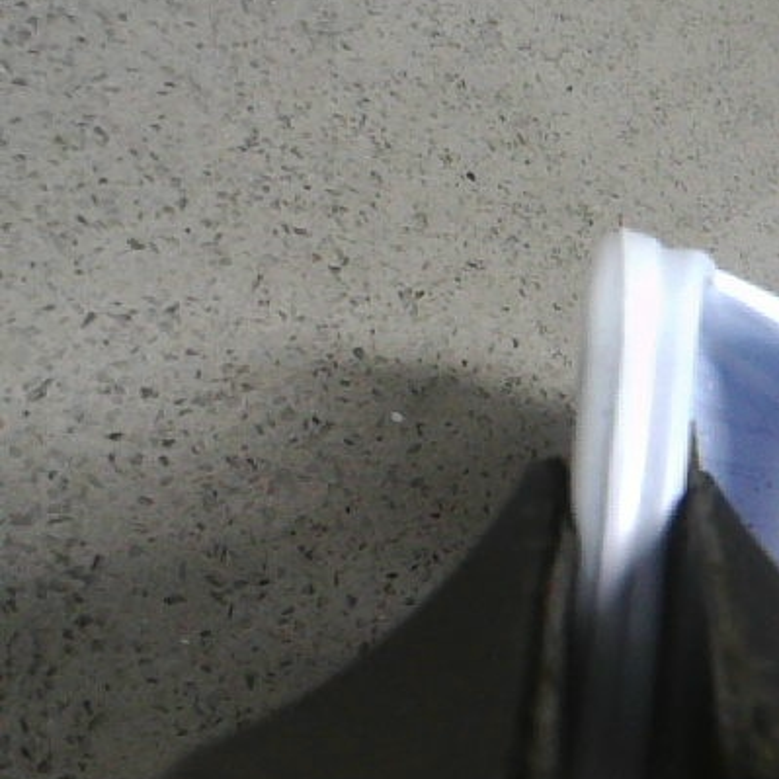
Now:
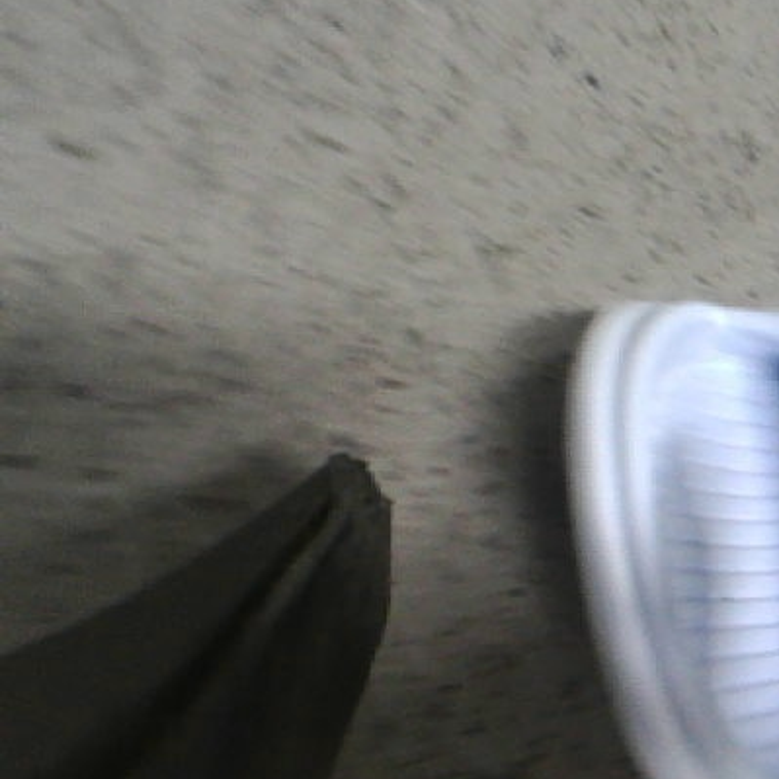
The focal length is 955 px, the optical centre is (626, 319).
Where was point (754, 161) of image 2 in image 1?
[588, 222]
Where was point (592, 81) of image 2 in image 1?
[467, 174]
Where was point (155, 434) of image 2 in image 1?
[204, 419]
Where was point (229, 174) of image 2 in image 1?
[231, 254]
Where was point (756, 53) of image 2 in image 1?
[585, 146]
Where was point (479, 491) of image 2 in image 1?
[412, 451]
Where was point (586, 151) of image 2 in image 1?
[467, 223]
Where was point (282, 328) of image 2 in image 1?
[274, 351]
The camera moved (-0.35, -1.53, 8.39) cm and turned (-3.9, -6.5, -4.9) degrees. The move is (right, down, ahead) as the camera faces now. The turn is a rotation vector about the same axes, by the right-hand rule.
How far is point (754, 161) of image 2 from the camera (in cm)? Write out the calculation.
In image 1: (588, 222)
Lens distortion: small
Corrected for the turn = (588, 222) rotated by (3.9, 6.5, 4.9) degrees = (708, 157)
Shift in x = 708 − 754 = -46 px
Pixels from centre = 708 − 626 = 82 px
Depth = (focal length × move right − pixels from centre × move ahead) ÷ shift = (955 × (-0.35) − 82 × 8.39) ÷ (-46) = (-334.25 − 687.98) ÷ (-46) = -1022.23 ÷ (-46) = 22.2 cm
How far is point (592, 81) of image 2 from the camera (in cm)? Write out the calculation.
In image 1: (467, 174)
Lens distortion: small
Corrected for the turn = (467, 174) rotated by (3.9, 6.5, 4.9) degrees = (591, 100)
Shift in y = 100 − 81 = 19 px
Pixels from centre = 100 − 319 = -219 px
Depth = (focal length × move down − pixels from centre × move ahead) ÷ shift = (955 × (-1.53) − (-219) × 8.39) ÷ 19 = (-1461.15 − (-1837.41)) ÷ 19 = 376.26 ÷ 19 = 19.8 cm
